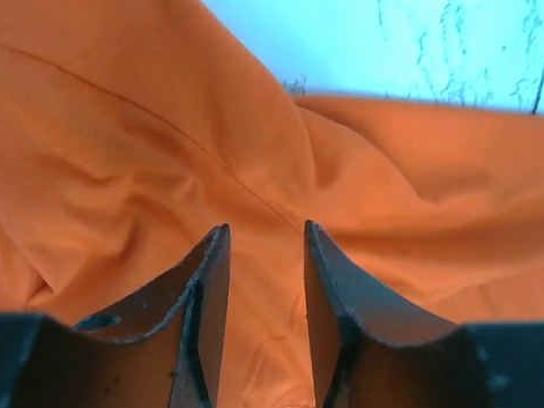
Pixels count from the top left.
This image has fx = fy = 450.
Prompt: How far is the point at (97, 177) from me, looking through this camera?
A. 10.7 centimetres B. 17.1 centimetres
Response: B

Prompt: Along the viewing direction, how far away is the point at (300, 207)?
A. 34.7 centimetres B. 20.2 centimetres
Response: B

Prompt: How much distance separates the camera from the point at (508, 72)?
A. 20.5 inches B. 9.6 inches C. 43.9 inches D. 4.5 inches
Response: B

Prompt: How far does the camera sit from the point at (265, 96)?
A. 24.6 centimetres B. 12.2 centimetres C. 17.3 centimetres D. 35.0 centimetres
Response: C

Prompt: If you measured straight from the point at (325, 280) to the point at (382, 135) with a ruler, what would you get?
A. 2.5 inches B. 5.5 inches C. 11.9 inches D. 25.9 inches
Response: B

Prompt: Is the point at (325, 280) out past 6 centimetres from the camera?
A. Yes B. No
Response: A

